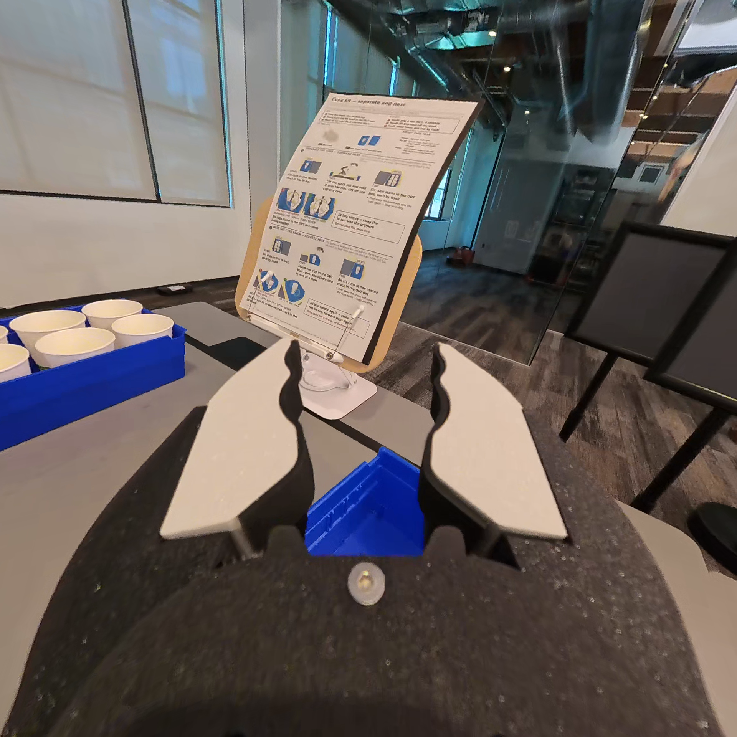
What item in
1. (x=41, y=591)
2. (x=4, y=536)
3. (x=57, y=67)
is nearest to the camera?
(x=41, y=591)

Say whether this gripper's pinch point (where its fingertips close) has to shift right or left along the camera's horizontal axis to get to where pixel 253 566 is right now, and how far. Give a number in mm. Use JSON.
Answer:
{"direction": "left", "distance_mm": 18}

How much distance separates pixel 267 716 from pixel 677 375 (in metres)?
0.784

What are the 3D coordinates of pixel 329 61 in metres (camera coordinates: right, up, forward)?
(-0.459, 3.614, 3.646)

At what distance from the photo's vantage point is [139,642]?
0.042m

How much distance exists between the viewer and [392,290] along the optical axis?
0.458m

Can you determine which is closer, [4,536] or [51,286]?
[4,536]

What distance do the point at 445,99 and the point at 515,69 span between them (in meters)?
5.784

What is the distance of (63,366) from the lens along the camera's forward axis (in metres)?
0.426

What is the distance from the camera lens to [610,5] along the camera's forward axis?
274.8cm

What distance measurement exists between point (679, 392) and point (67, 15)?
363.7cm

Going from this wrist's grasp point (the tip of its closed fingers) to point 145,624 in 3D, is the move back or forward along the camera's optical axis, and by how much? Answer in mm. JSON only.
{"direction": "back", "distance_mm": 99}

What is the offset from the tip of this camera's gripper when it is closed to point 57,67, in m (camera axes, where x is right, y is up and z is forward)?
(-2.010, 1.933, 1.855)

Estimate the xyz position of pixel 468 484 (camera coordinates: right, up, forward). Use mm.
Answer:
(22, -26, 69)

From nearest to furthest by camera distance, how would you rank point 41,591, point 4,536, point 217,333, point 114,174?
point 41,591 → point 4,536 → point 217,333 → point 114,174

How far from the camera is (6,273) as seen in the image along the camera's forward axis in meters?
2.090

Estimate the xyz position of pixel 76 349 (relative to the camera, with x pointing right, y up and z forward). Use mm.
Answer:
(-444, 29, 470)

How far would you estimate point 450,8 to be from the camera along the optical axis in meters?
2.929

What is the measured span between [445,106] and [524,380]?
7.511 ft

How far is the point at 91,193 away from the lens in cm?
234.7

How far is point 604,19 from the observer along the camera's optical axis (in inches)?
115.34

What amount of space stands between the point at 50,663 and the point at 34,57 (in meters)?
3.383

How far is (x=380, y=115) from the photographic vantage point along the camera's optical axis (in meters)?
0.513

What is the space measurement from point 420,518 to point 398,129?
0.571 meters

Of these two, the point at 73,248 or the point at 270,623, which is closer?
the point at 270,623

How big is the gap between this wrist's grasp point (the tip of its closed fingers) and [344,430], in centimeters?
43.0

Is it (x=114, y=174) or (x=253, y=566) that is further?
(x=114, y=174)
